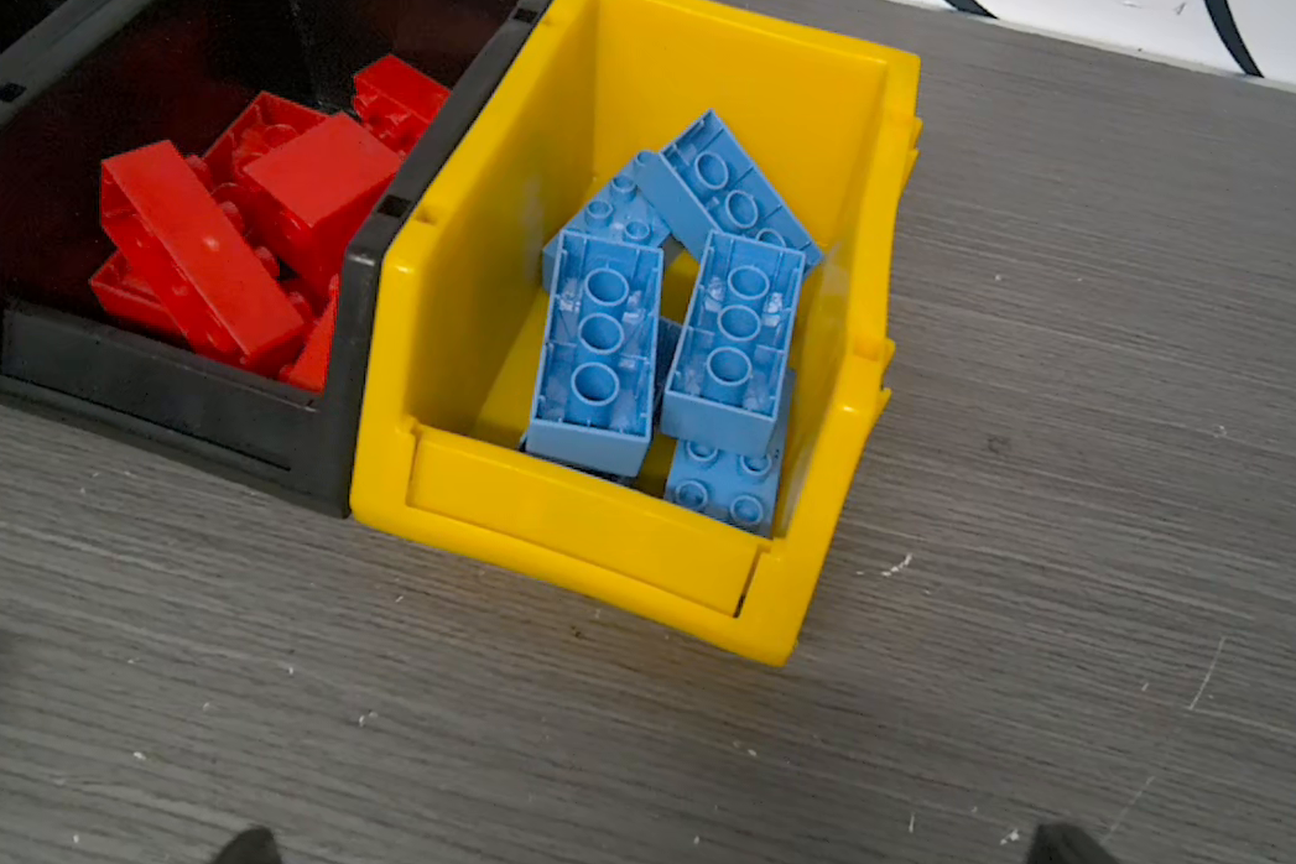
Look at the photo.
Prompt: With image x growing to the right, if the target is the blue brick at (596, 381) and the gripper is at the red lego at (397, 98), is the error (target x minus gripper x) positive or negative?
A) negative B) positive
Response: B) positive

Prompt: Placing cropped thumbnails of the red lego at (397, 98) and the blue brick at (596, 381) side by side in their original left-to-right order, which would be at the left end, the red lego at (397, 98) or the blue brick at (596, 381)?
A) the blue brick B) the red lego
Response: B) the red lego

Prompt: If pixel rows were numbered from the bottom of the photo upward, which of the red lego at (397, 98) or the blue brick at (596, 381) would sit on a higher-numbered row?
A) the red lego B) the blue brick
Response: A) the red lego

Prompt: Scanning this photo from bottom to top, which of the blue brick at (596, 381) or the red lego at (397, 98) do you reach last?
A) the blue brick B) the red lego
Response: B) the red lego

